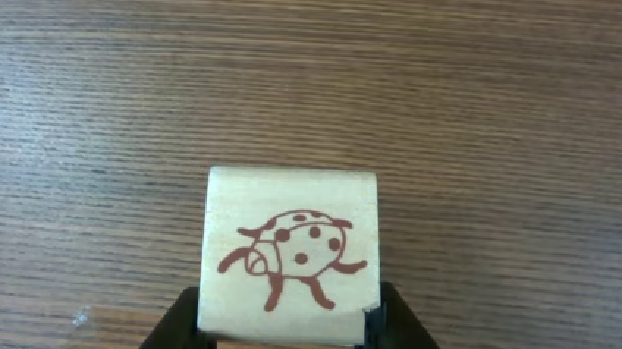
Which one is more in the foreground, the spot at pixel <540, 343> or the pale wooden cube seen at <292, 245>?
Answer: the pale wooden cube seen at <292, 245>
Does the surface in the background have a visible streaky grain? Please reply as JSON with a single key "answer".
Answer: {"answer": "yes"}
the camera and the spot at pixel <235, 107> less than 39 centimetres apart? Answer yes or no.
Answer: yes
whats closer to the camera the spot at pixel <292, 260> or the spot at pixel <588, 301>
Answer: the spot at pixel <292, 260>
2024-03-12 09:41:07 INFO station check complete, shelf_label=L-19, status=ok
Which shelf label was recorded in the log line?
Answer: L-19
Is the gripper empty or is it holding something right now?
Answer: The gripper's dark fingers appear to be closed around a pale block.
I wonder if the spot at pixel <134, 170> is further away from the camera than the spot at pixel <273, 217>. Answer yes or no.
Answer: yes
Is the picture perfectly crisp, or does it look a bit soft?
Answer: The picture looks a bit soft, with slightly blurred detail.
